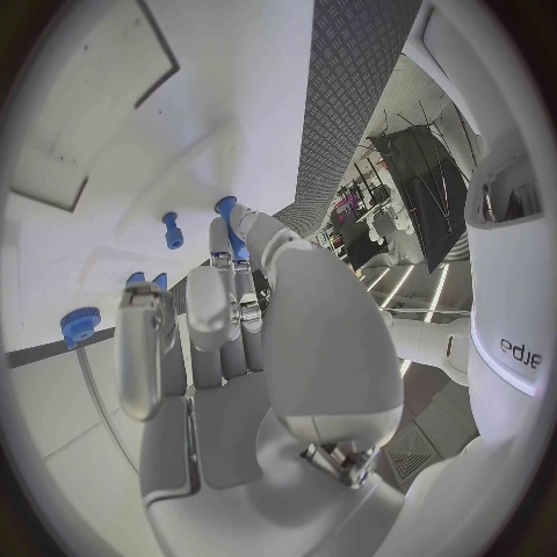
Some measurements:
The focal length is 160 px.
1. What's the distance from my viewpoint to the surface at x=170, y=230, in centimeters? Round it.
Roughly 10cm.
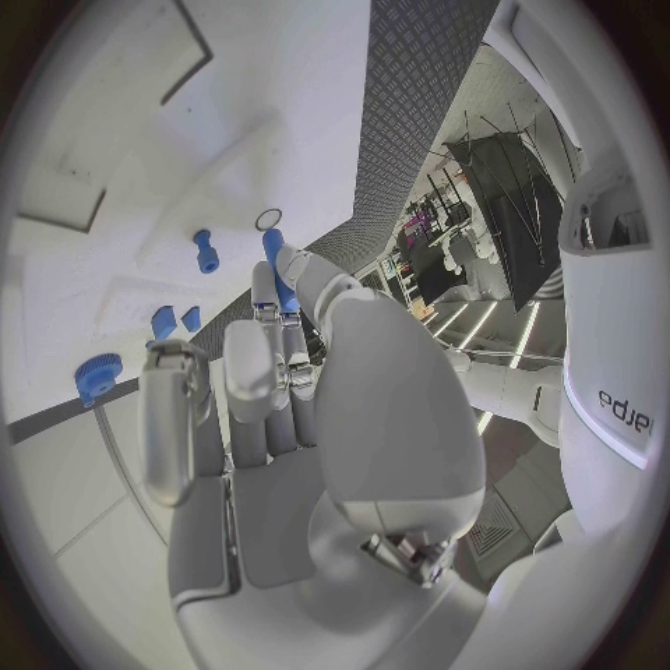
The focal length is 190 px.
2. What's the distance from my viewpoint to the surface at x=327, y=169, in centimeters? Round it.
Roughly 12cm.
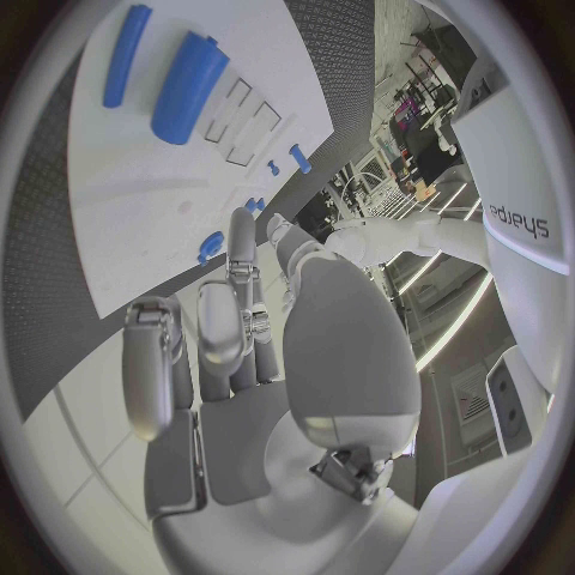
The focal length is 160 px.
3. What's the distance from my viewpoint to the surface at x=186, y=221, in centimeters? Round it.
Roughly 21cm.
